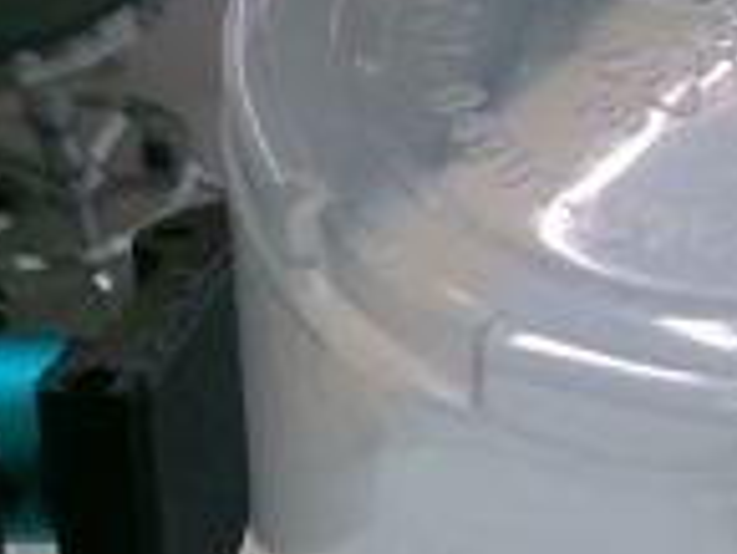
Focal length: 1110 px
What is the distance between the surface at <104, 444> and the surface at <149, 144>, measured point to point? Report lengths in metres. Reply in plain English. The surface at <149, 144> lies at a distance from the surface at <104, 444> of about 1.433 metres.
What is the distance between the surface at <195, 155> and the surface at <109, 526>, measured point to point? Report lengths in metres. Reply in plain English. The surface at <109, 526> lies at a distance from the surface at <195, 155> of about 1.380 metres.
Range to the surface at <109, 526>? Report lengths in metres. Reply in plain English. The surface at <109, 526> sits 0.083 metres from the camera.
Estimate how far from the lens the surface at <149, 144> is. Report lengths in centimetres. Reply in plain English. Relative to the camera, the surface at <149, 144> sits at a depth of 147.7 centimetres.
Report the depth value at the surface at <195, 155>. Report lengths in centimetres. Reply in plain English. The surface at <195, 155> lies at roughly 143.7 centimetres from the camera.
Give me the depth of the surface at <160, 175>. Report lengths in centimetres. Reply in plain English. The z-distance from the camera to the surface at <160, 175> is 143.2 centimetres.
